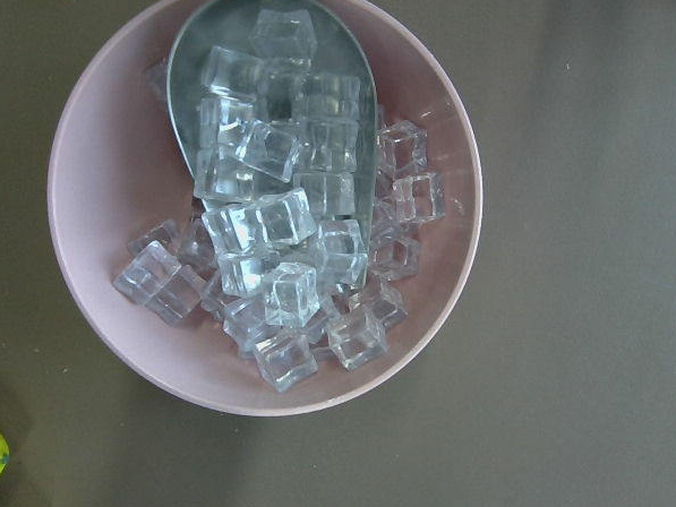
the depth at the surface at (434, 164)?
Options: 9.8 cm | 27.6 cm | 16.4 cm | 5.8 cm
27.6 cm
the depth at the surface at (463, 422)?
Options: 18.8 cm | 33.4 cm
33.4 cm
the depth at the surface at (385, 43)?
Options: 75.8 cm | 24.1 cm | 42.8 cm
24.1 cm
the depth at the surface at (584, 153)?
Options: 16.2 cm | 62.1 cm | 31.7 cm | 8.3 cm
31.7 cm
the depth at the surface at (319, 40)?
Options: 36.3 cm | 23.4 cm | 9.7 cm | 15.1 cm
23.4 cm
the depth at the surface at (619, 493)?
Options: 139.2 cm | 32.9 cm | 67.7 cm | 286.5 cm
32.9 cm
